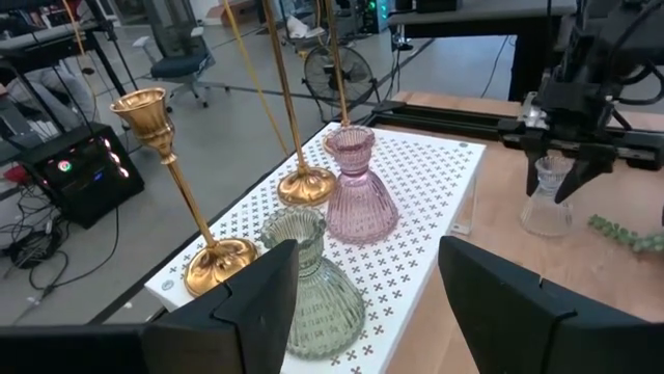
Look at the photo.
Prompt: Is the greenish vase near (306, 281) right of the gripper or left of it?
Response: left

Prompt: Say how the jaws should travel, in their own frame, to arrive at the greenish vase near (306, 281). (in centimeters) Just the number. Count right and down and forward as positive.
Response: -2.8, 6.9, 8.1

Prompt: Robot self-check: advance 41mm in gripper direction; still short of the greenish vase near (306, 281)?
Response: Yep

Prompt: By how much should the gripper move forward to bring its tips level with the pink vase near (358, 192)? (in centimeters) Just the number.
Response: 17.2

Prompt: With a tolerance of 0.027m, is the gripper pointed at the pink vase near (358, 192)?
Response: Nope

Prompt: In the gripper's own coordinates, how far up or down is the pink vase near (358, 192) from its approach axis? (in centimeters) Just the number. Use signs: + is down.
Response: 4.4

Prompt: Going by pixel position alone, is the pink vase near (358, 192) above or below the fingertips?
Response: Above

